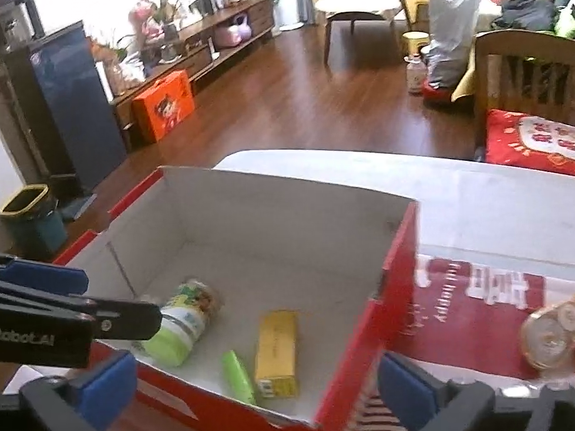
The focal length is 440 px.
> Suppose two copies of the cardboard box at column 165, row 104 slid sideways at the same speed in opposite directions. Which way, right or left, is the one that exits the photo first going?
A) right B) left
B)
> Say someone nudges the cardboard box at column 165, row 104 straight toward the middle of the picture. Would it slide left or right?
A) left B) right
B)
